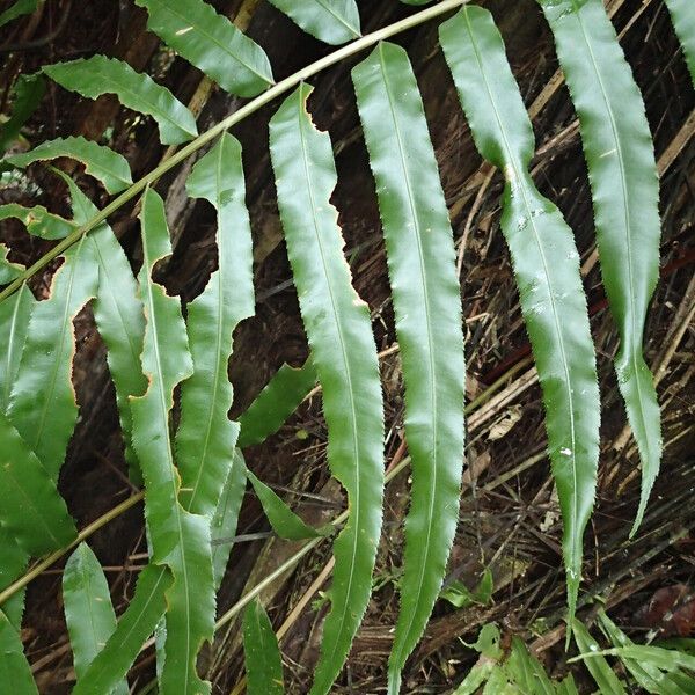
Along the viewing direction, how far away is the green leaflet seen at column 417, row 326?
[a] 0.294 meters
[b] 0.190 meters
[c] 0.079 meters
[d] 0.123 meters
[a]
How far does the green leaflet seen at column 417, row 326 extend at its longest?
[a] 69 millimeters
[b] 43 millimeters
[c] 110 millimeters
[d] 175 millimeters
[d]
